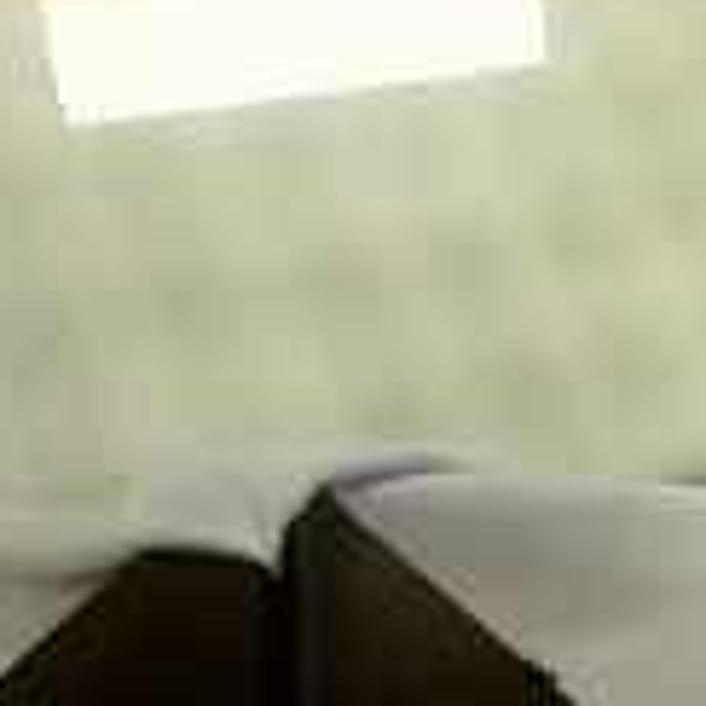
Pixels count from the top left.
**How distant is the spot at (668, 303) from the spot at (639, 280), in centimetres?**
2.0

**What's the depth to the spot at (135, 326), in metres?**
0.640

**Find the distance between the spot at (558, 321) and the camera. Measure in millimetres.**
728

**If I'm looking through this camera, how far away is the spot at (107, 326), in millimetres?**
635

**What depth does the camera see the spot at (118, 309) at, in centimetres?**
64.0

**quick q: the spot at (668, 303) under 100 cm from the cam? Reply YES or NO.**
YES

